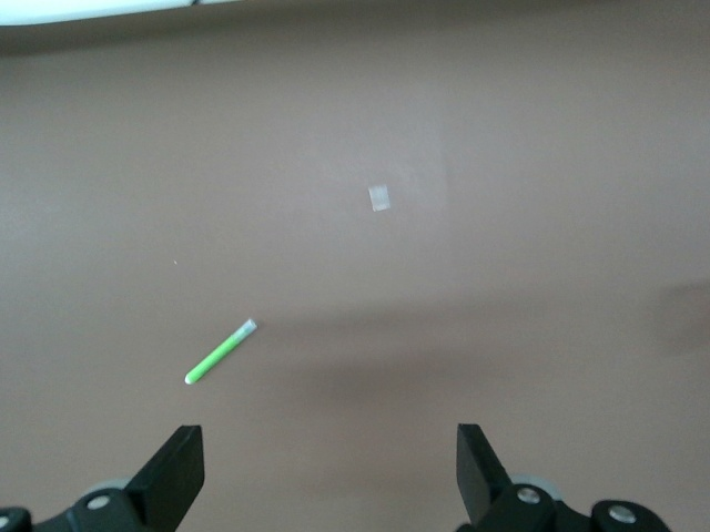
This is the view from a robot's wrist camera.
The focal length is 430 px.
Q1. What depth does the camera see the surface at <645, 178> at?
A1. 22.0 inches

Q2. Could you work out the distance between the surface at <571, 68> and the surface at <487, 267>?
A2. 11.0 inches

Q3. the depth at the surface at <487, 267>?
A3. 23.0 inches

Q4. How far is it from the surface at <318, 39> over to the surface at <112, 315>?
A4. 19.2 inches

